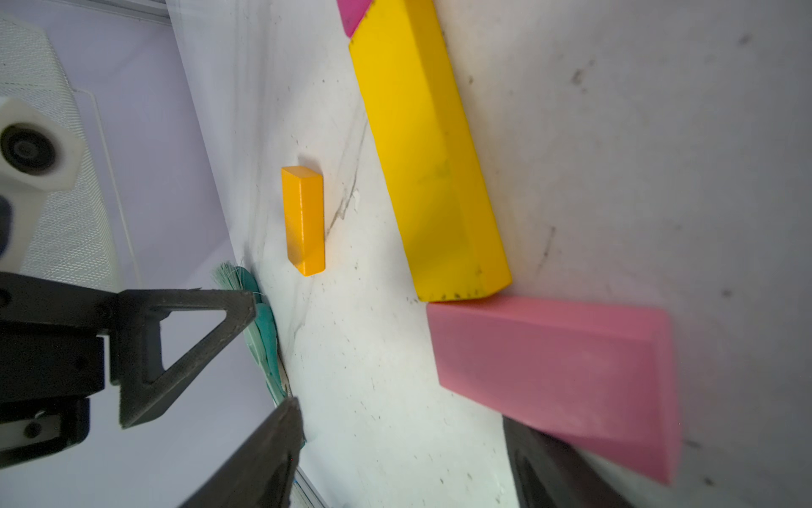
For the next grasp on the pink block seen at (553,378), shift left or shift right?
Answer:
Right
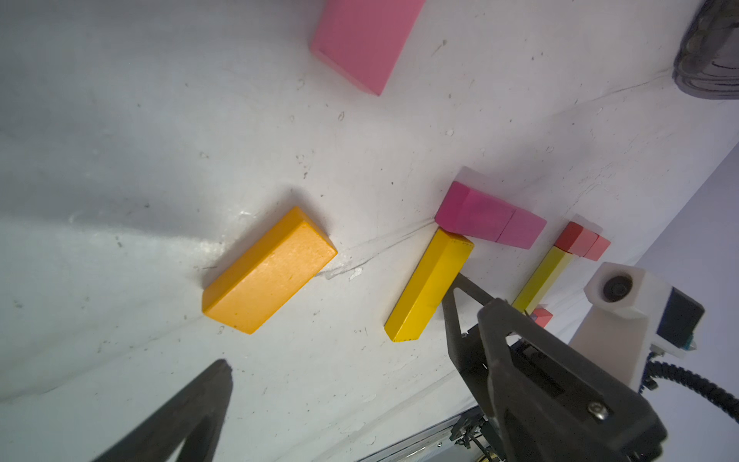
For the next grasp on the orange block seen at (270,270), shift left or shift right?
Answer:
Left
